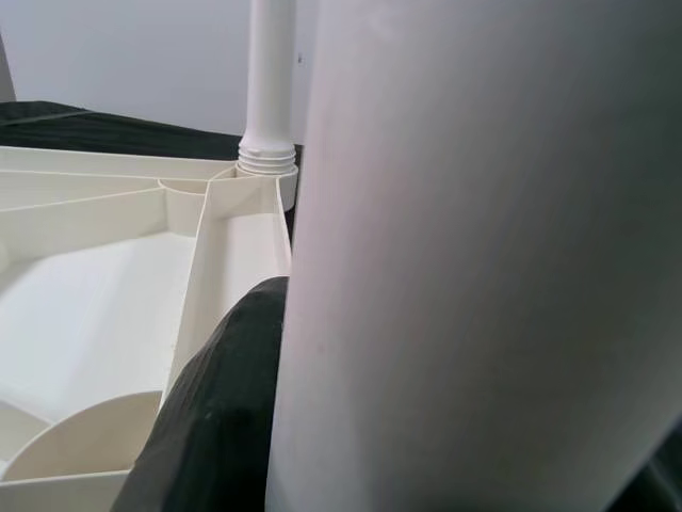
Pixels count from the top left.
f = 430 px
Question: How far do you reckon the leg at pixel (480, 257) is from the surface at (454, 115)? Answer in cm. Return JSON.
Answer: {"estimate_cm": 1.5}

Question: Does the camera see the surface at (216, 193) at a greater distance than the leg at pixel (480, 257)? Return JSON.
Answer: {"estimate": true}

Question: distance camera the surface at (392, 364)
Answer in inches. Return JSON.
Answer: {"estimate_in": 2.1}

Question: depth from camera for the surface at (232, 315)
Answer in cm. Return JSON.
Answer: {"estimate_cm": 7.6}

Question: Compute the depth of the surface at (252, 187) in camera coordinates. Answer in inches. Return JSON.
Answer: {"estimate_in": 14.2}

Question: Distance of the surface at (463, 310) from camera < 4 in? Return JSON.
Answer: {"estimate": true}

